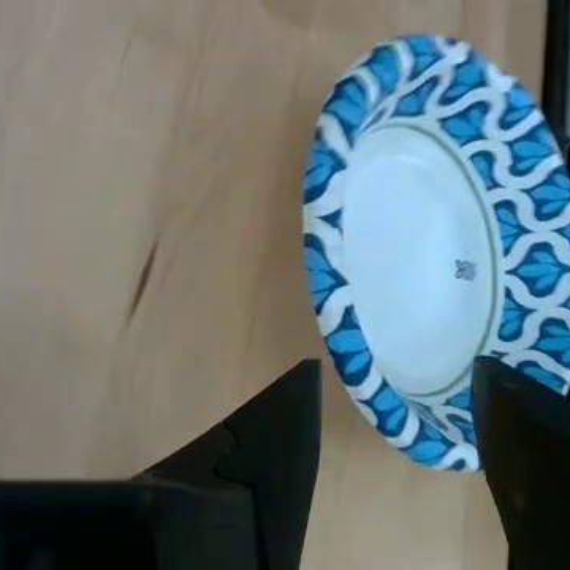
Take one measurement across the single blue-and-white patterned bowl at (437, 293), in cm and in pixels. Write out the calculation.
True size ≈ 17.4 cm
Edge pixels: (425, 36), (464, 470)
Size in the image = √((464 − 425)² + (470 − 36)²) = 436 px
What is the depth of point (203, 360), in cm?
18.8
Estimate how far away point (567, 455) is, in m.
0.064
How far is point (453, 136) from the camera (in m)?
0.247
